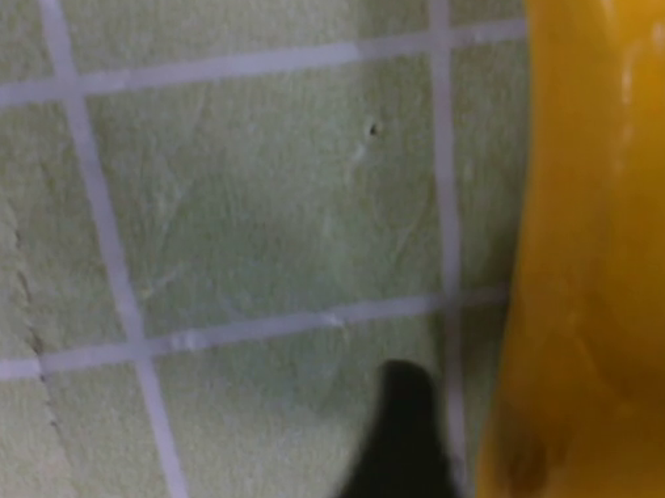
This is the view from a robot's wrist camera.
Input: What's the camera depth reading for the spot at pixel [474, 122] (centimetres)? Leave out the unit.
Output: 11.7
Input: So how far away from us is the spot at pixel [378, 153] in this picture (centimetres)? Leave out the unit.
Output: 11.8
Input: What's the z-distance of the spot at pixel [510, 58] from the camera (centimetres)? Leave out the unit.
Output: 11.4
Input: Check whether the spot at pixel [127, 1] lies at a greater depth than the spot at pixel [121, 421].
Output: nope
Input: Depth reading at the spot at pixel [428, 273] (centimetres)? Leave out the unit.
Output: 12.6
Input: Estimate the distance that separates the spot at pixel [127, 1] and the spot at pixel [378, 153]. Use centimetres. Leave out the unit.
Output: 4.0
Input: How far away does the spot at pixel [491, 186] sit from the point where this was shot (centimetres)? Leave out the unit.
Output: 12.1
